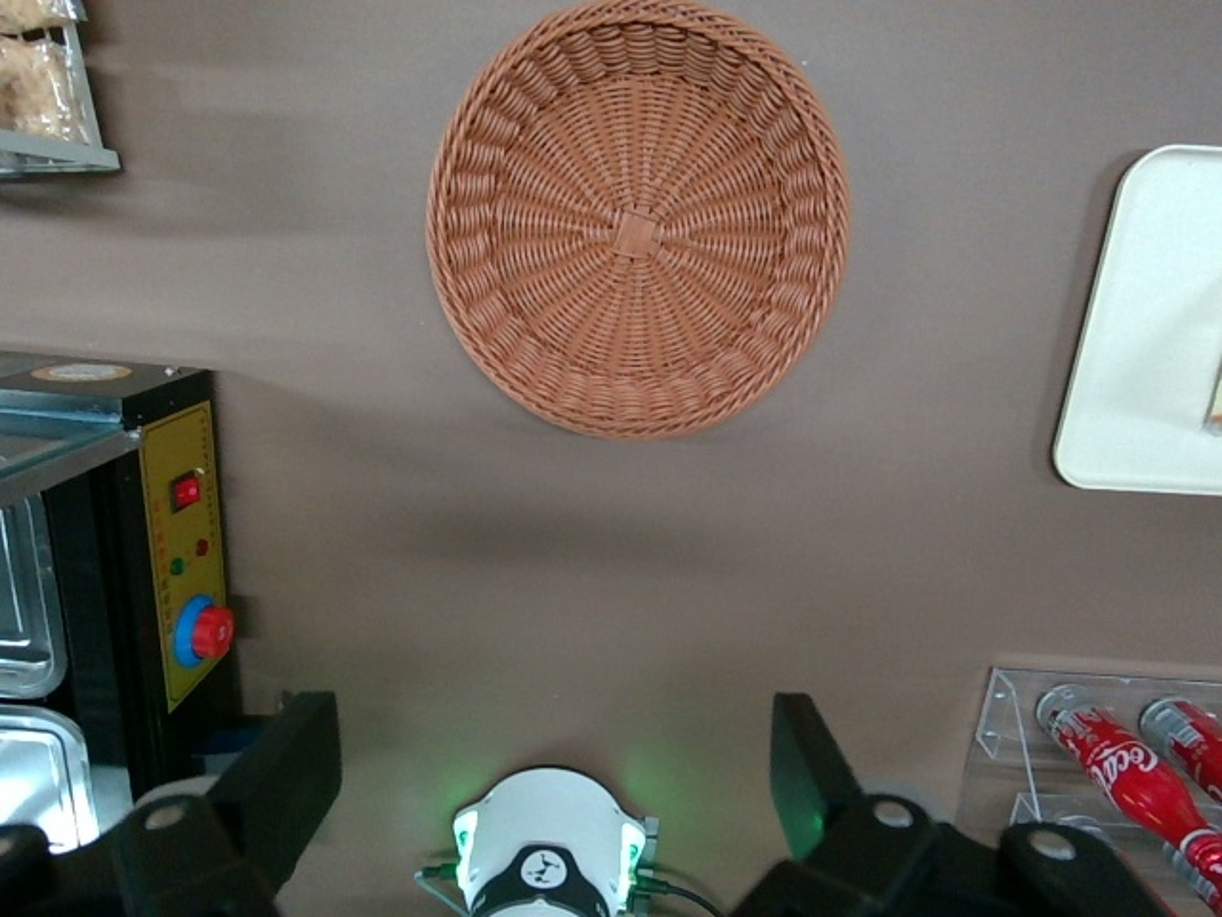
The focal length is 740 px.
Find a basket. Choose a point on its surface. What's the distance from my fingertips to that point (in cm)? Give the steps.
Where the fingertips would meet: pixel (561, 705), depth ~ 16.3 cm
Basket: pixel (638, 195), depth ~ 54.7 cm
Ahead = object depth - fingertip depth = 54.7 - 16.3 = 38.4 cm
Right of the fingertips ~ 2.9 cm
Down from the fingertips ~ -25.4 cm
Distance = sqrt(ahead**2 + right**2 + down**2) = sqrt(38.4**2 + 2.9**2 + (-25.4)**2) = 46.1 cm
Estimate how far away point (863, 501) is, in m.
0.63
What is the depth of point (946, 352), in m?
0.59
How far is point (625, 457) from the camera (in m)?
0.62
